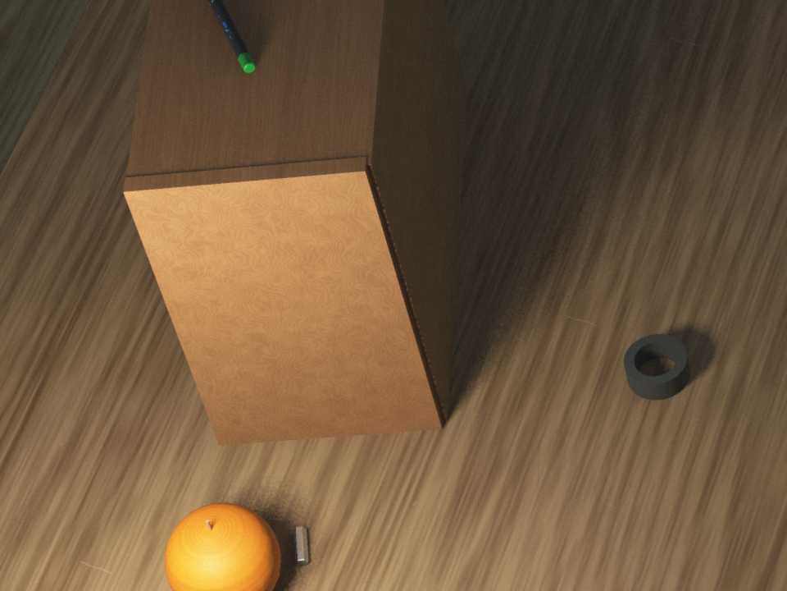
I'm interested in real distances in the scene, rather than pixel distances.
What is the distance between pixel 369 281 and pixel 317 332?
7.2 centimetres

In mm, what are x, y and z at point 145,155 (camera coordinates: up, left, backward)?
(98, 173, -2520)

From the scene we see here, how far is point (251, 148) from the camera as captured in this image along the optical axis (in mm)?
2505

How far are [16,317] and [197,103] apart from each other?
1.224 feet

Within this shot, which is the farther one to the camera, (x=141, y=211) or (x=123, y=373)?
(x=123, y=373)

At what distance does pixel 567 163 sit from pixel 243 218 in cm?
40.3

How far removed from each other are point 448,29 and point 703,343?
0.34 meters

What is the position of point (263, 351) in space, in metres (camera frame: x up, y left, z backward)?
(-0.041, 0.095, -2.630)

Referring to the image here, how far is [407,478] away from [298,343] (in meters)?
0.14

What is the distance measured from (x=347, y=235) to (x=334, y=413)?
0.20 meters

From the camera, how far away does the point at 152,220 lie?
2.52 m

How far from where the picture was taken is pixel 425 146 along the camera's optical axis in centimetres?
269.2

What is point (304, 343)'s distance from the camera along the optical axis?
2.62m

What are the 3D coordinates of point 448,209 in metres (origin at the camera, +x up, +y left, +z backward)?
(0.066, -0.042, -2.771)

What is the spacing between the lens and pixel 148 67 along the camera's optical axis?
2.57 meters

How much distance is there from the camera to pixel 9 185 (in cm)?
293.7

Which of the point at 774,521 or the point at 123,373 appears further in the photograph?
the point at 123,373

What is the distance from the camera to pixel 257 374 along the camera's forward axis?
2652 millimetres

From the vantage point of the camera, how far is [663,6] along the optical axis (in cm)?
292.3

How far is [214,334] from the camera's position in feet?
8.59
